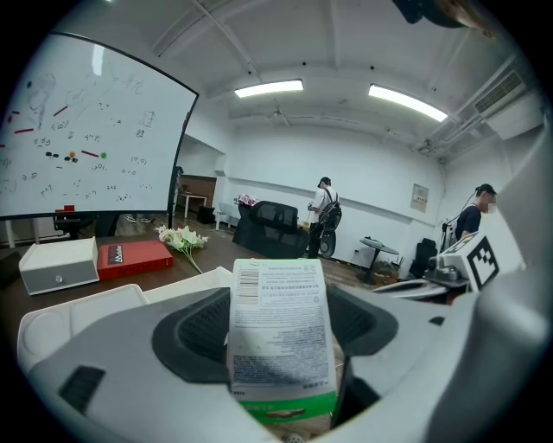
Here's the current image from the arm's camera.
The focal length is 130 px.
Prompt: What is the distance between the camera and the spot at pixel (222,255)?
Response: Approx. 55.8 centimeters

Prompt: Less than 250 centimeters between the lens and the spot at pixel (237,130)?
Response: No

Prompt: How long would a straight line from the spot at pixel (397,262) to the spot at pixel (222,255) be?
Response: Approx. 333.4 centimeters

